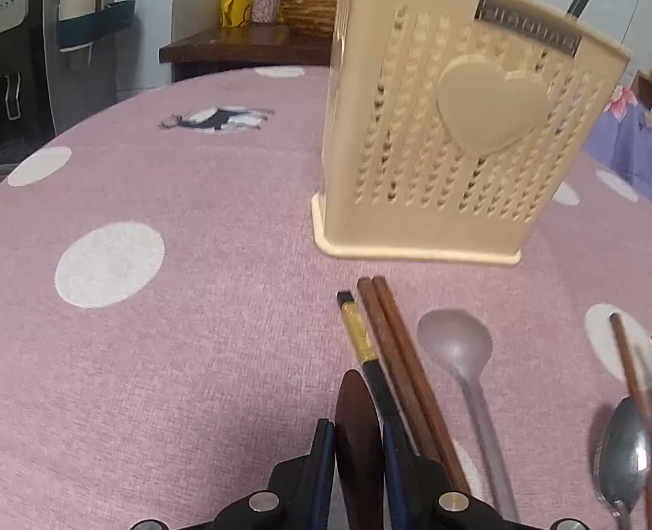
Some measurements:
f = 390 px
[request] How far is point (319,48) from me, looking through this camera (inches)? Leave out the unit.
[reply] 26.3
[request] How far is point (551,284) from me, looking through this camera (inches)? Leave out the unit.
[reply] 8.7
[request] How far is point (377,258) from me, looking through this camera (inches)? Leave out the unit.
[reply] 8.4
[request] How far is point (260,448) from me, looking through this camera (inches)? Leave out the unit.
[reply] 5.1
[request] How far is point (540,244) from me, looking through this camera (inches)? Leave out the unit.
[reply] 9.9
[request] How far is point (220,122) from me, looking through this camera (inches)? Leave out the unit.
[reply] 13.4
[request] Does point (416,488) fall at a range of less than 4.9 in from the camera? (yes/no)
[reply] Yes.
